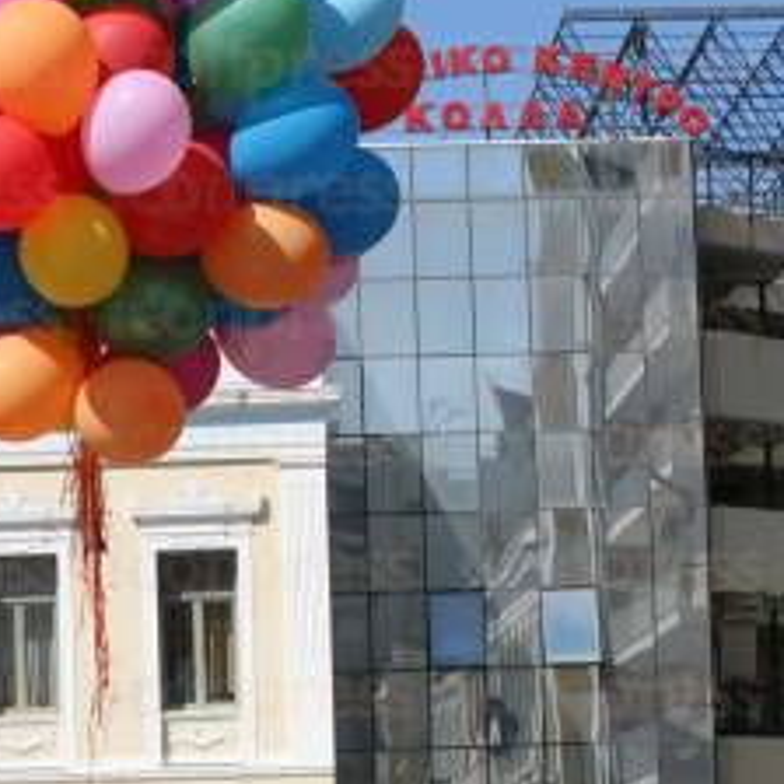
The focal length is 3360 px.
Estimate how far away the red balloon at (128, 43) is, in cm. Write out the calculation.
Opposite edges: (91, 43), (171, 43)
Physical size: about 27.1 cm
Size in pixels = 171 - 91 = 80 px
Depth = focal length * physical size / size in pixels = 3360 * 27.1 / 80 = 1138.2 cm
